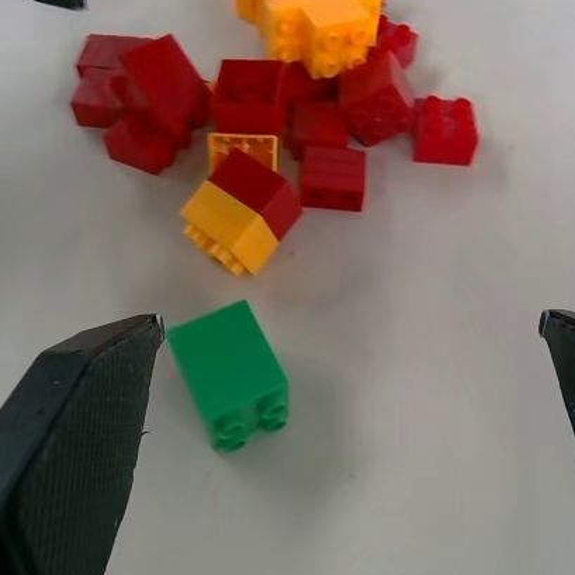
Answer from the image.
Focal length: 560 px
real length of the green block?
[A] 2.6 cm
[B] 4.4 cm
B
please estimate depth for the green block
[A] 32.0 cm
[B] 17.7 cm
B
Let's figure out how wide the green block is.
[A] 2.9 cm
[B] 1.7 cm
A
